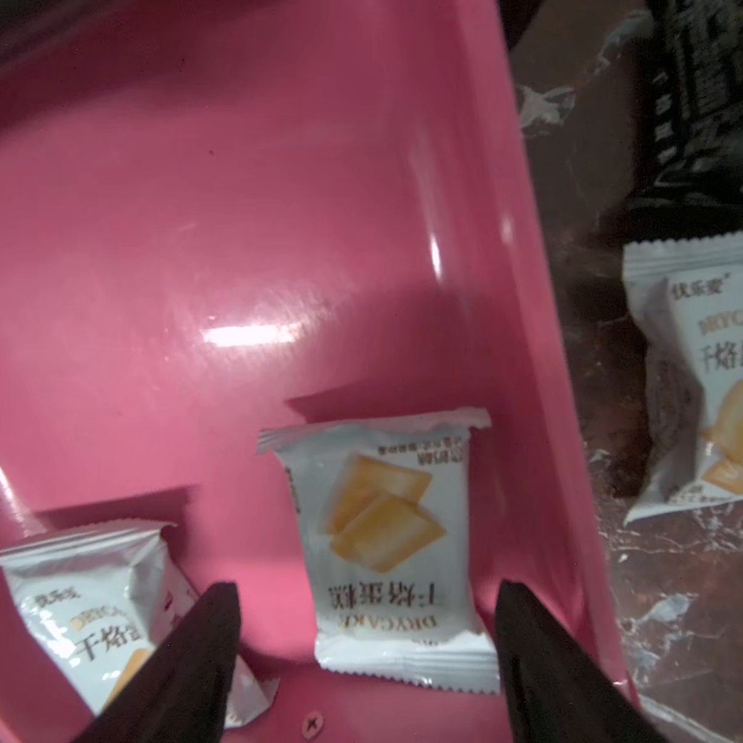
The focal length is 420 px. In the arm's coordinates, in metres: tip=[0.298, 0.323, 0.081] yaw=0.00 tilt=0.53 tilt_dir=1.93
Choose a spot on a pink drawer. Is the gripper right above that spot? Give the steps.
Pink drawer: at (166, 256)
Spot straight below the gripper: (377, 578)
Error right in the picture ≈ -0.051 m
Error up in the picture ≈ 0.075 m
Picture right, in the arm's axes = (cos(yaw), sin(yaw)) = (cos(0.00), sin(0.00)) = (1.000, 0.000)
Picture up, in the arm's axes = (-sin(yaw), cos(yaw)) = (0.000, 1.000)
Move = error right × picture right + error up × picture up = -0.051 × (1.000, 0.000) + 0.075 × (0.000, 1.000) = (-0.051, 0.075) m
Goal = tip + move = (0.298, 0.323) + (-0.051, 0.075) = (0.247, 0.398) m
Distance to move = √((-0.051)² + 0.075²) = 0.091 m
Lined up (within 0.02 m)? 0.091 ≥ 0.02, so no
